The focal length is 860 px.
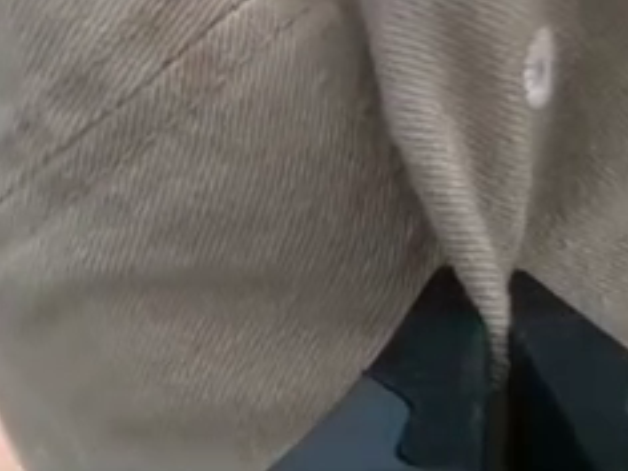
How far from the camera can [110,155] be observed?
4.76 inches

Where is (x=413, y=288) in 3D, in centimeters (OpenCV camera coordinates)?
(1.4, 0.7, 12.1)

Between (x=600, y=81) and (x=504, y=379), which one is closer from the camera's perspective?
(x=504, y=379)

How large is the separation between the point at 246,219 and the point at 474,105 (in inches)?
1.42

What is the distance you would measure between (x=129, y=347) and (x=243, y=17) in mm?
51

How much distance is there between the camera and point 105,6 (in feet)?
0.38

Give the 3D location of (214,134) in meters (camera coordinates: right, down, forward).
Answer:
(-0.013, -0.014, 0.117)

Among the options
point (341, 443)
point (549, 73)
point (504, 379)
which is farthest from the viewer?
point (549, 73)

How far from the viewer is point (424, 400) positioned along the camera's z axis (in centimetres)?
7.1

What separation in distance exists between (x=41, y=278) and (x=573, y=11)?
8.4 centimetres

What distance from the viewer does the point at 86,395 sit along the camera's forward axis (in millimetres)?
137

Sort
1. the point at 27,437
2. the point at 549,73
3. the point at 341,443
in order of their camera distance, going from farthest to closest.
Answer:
the point at 27,437
the point at 549,73
the point at 341,443

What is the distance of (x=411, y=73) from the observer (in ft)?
0.34

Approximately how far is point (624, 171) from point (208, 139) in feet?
0.19

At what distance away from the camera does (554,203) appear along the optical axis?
11.7 cm

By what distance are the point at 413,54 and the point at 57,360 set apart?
7.3cm

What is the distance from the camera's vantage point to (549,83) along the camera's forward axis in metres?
0.11

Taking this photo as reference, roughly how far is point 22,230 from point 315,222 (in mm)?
43

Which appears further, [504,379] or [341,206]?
[341,206]

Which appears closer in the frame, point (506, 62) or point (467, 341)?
point (467, 341)

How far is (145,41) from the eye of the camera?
11.5 centimetres

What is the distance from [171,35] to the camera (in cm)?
11.4

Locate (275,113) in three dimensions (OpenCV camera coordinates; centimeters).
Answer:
(-0.5, -1.7, 11.6)
